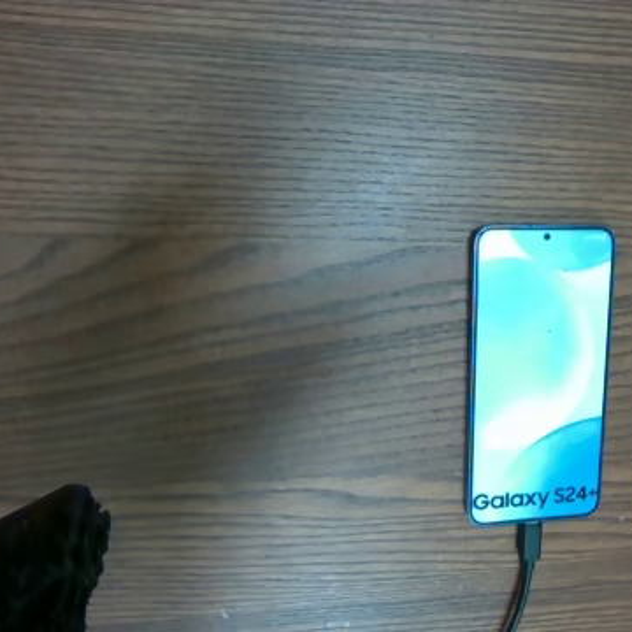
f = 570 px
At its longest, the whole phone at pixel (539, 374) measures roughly 0.16 m.
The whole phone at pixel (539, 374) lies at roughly 0.30 m from the camera.
